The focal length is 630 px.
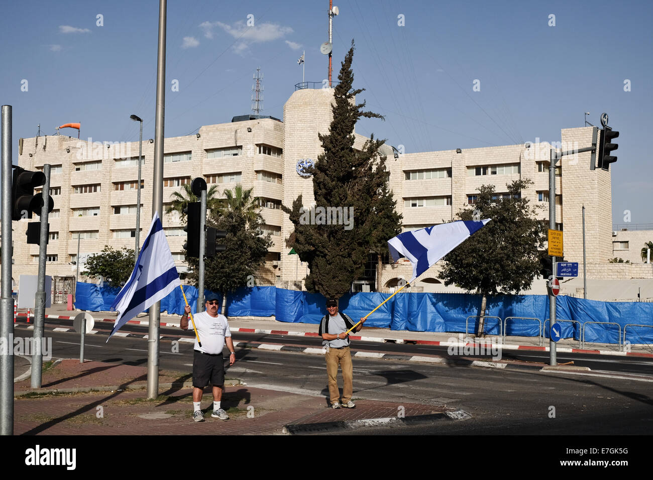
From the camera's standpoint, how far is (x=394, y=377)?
1511 cm

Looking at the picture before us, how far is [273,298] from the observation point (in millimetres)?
39562

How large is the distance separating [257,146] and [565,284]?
97.1ft

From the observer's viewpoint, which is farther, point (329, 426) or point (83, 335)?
point (83, 335)

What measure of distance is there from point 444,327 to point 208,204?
23.7m

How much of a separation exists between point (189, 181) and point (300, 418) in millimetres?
56646

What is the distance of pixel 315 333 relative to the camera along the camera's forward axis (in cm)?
3103

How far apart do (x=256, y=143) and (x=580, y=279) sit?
99.5 feet

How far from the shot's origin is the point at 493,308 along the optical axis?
30.5 meters

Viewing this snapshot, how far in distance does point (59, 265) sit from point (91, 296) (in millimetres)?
25937

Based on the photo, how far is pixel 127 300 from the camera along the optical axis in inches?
383

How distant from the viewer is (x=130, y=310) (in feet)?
32.0

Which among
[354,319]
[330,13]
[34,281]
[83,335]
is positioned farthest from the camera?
[330,13]

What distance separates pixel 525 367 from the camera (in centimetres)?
1770

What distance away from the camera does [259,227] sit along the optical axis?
49156mm

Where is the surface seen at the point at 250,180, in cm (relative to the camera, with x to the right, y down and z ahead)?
(-703, -554, 5862)

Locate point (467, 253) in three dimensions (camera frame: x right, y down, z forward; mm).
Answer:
(6549, 640, 29188)

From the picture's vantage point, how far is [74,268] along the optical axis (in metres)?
67.6

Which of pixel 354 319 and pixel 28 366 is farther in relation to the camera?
pixel 354 319

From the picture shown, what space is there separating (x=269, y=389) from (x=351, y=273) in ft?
75.7

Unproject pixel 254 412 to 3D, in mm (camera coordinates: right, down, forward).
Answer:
(-1123, 2716, 9891)
